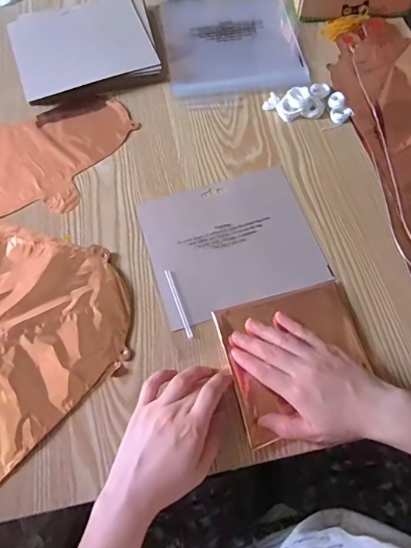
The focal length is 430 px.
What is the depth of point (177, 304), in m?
0.463
